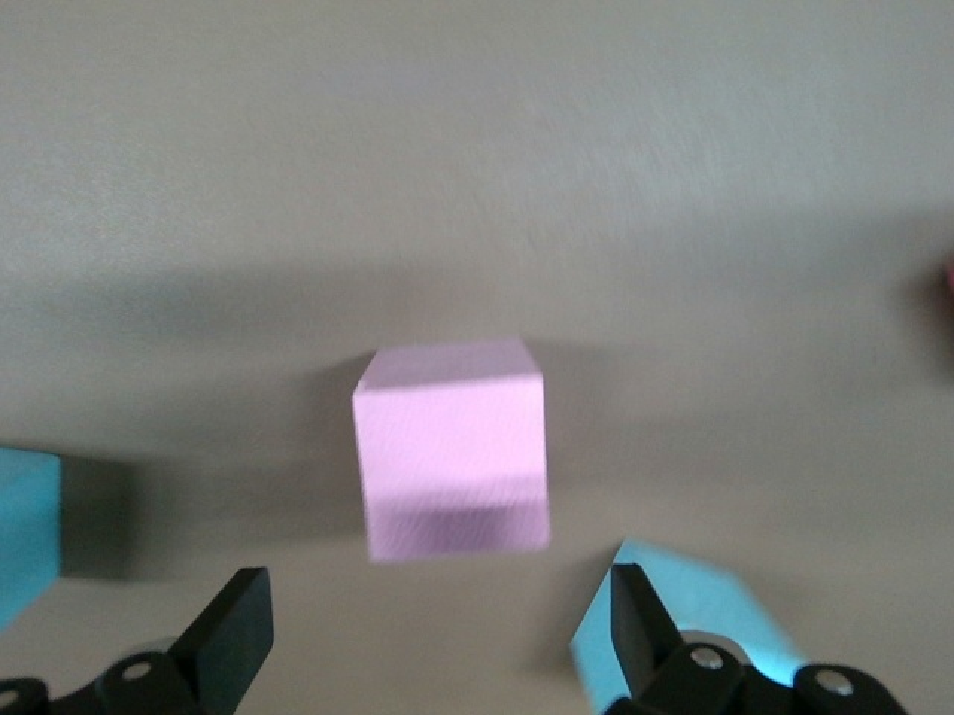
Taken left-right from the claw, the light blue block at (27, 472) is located 0.17 metres to the left.
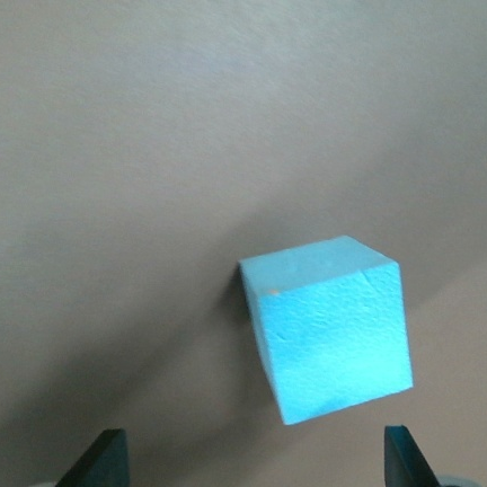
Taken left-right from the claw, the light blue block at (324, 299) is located 0.03 metres to the right.
